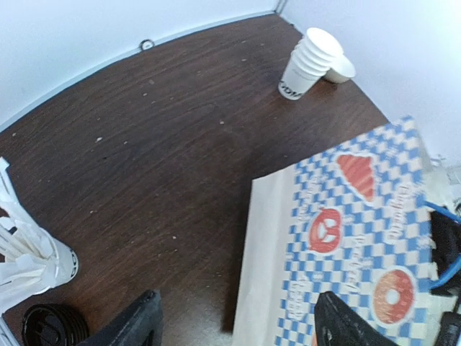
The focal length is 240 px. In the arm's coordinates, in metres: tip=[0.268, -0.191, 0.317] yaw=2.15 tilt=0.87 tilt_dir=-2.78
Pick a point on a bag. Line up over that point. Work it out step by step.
Bag: pixel (346, 238)
Spot straight below the gripper: (191, 285)
Error right in the picture: about 0.127 m
Error up in the picture: about 0.046 m
Picture right, in the arm's axes = (cos(yaw), sin(yaw)) = (cos(2.15), sin(2.15)) = (-0.547, 0.837)
Picture up, in the arm's axes = (-sin(yaw), cos(yaw)) = (-0.837, -0.547)
Move = error right * picture right + error up * picture up = 0.127 * (-0.547, 0.837) + 0.046 * (-0.837, -0.547) = (-0.108, 0.081) m
Goal = tip + move = (0.268, -0.191) + (-0.108, 0.081) = (0.160, -0.110) m
Length of the move = sqrt((-0.108)^2 + 0.081^2) = 0.135 m
Already lined up (within 0.02 m)? 0.135 >= 0.02, so no
